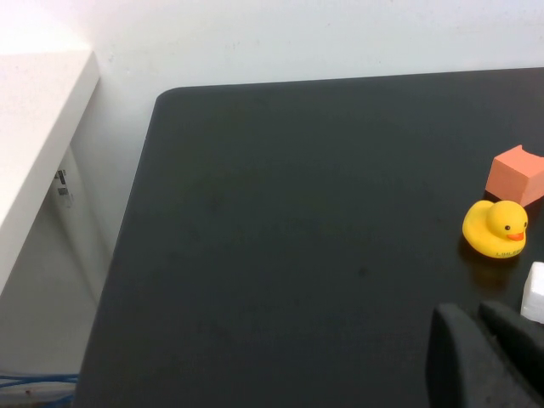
- the spot at pixel column 36, row 279 ↔ the spot at pixel column 353, row 206 distance (centimetres): 53.1
- nearer to lens (the spot at pixel column 135, row 35 / the spot at pixel column 353, row 206): spot at pixel column 353, row 206
- measured distance the spot at pixel column 342, row 385 to the spot at pixel column 375, row 104 (centimetres): 37.7
- distant one of the spot at pixel column 344, row 293, the spot at pixel column 342, row 385: spot at pixel column 344, row 293
- distance from camera to the spot at pixel column 36, row 279 (centimetres): 77.6
- depth of the spot at pixel column 375, row 104 (centimetres): 61.8
- depth at the spot at pixel column 480, row 146 (centimetres): 54.3
